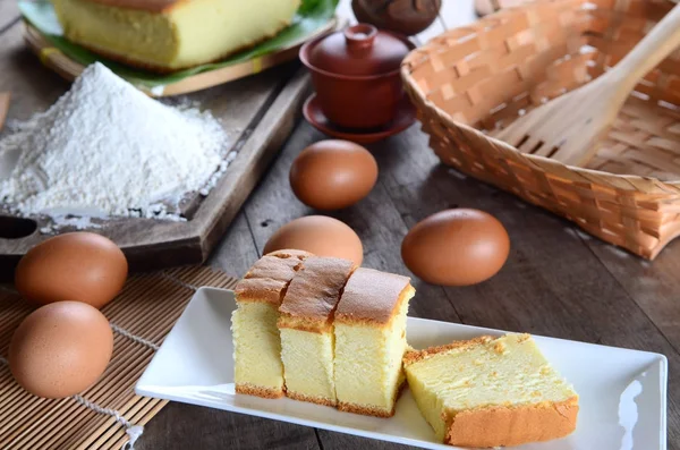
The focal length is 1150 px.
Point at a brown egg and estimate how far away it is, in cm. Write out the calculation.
Pixel: (73, 270)
Edge pixels: (15, 276), (127, 265)
Span in pixels = sqrt((127 - 15)^2 + (276 - 265)^2) = 113 px
Actual span: about 6.5 cm
Distance = focal length * actual span / span in pixels = 1150 * 6.5 / 113 = 66.2 cm
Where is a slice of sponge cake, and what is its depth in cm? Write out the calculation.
Pixel: (492, 391)
Edge pixels: (408, 378), (576, 407)
Span in pixels = sqrt((576 - 408)^2 + (407 - 378)^2) = 170 px
Actual span: about 8.7 cm
Distance = focal length * actual span / span in pixels = 1150 * 8.7 / 170 = 58.9 cm
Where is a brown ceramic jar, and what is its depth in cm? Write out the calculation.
Pixel: (357, 75)
Edge pixels: (349, 27), (366, 128)
Span in pixels = sqrt((366 - 349)^2 + (128 - 27)^2) = 102 px
Actual span: about 7.1 cm
Distance = focal length * actual span / span in pixels = 1150 * 7.1 / 102 = 80.0 cm
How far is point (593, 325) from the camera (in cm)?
67.3
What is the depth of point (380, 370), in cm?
59.4
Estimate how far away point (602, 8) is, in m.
0.836
